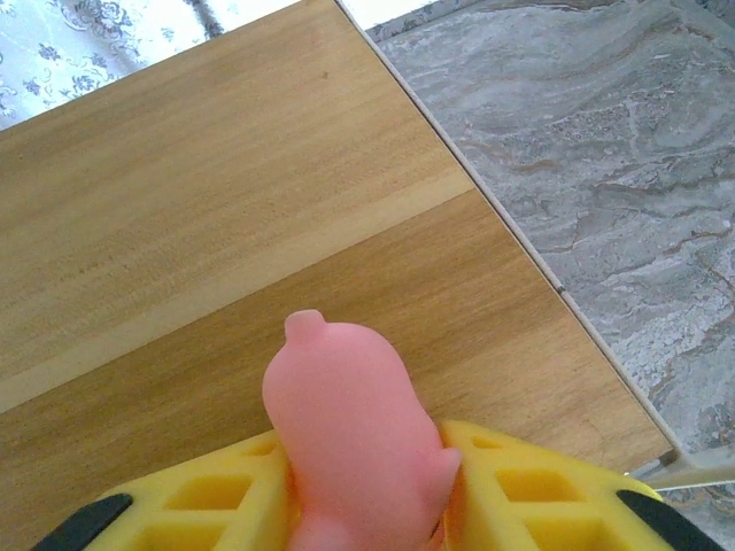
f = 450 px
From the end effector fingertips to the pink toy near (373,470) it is 2.6 cm.
